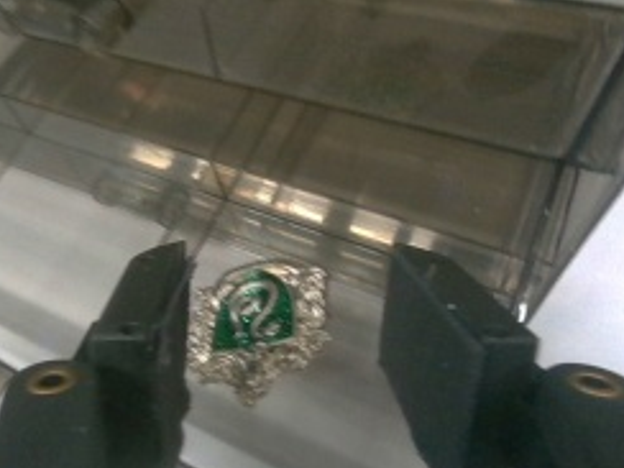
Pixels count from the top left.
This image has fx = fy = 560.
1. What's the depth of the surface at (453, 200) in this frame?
13 cm
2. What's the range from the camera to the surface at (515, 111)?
10 cm
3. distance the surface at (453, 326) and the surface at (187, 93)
9 cm
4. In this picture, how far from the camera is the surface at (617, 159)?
10 cm
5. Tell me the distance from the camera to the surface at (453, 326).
8 cm
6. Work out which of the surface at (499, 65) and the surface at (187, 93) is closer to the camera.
the surface at (499, 65)
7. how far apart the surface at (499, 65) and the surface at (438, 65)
1 cm
